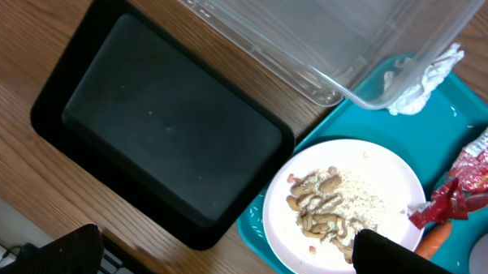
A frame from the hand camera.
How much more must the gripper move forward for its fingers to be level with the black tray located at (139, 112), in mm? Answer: approximately 247 millimeters
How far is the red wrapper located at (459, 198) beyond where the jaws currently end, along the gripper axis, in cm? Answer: approximately 16.9 centimeters
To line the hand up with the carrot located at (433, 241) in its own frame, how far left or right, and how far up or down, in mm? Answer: 242 millimeters to the right, then 166 millimeters down
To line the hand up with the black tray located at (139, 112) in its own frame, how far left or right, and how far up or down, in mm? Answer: 113 millimeters to the left, then 35 millimeters down
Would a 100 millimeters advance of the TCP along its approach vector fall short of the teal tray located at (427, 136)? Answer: yes
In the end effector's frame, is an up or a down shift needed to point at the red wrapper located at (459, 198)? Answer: down
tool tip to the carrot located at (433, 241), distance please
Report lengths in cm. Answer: approximately 33.3 centimeters
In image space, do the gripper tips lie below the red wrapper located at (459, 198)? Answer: yes
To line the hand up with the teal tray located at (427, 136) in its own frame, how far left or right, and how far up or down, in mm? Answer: 232 millimeters to the right, then 52 millimeters down
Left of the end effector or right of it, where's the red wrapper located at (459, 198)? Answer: right
